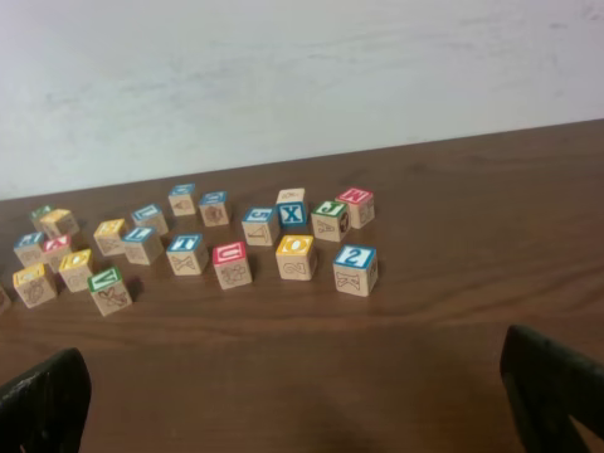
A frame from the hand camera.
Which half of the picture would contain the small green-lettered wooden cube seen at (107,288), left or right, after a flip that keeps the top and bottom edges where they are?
Right.

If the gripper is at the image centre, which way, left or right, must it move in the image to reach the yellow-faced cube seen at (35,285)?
Left.

